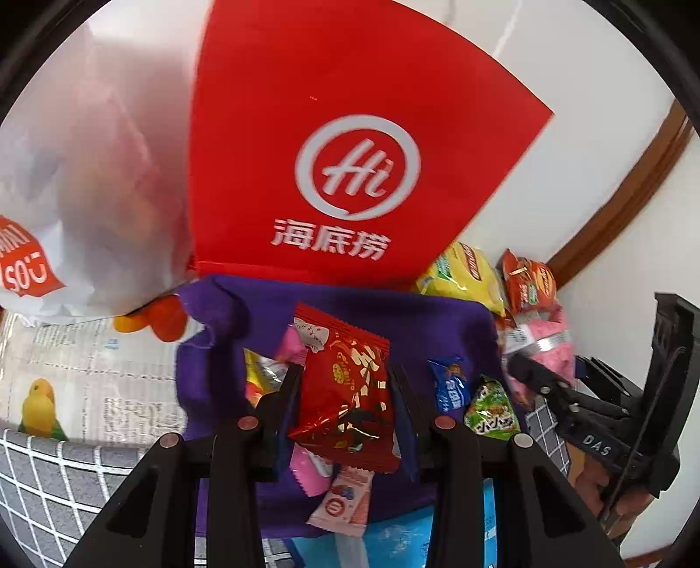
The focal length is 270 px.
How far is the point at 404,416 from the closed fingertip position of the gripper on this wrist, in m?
0.051

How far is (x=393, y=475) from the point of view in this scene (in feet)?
0.646

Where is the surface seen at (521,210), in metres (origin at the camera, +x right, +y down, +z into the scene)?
(0.296, -0.155, 0.362)

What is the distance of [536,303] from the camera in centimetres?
42.7

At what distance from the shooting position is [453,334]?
0.309 m

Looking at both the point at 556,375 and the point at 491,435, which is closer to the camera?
the point at 556,375

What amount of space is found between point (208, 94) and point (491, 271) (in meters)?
0.431

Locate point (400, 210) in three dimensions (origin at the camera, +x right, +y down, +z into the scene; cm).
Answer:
(4.3, -7.2, 19.8)

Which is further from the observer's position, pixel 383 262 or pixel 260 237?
pixel 383 262

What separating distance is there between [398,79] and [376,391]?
0.162 metres

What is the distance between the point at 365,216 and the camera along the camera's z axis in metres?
0.200

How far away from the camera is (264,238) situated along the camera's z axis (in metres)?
0.201

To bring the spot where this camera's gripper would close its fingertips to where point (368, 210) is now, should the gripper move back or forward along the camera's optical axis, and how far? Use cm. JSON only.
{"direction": "forward", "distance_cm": 6.4}

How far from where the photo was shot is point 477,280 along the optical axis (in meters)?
0.355

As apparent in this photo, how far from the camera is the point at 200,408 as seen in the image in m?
0.150

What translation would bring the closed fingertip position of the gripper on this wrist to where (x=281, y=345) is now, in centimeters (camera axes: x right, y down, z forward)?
(-5.2, 0.0, 8.9)

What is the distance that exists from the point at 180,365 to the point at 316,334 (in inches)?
4.84

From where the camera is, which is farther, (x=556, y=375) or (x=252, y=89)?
(x=556, y=375)

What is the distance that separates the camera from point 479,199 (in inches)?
7.58

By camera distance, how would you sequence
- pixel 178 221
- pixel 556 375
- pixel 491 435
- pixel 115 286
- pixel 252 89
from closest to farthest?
pixel 252 89
pixel 556 375
pixel 115 286
pixel 178 221
pixel 491 435

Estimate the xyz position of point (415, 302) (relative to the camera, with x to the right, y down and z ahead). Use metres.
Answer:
(0.079, -0.001, 0.294)

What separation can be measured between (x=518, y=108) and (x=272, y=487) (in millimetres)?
325

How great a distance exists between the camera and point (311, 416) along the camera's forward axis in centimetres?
9.1

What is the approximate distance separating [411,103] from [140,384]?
28.7 cm

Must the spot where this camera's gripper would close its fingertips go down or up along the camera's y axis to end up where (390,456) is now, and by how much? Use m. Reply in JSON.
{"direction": "down", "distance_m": 0.028}

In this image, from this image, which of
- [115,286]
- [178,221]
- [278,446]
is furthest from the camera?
[178,221]

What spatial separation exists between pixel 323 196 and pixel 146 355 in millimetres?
201
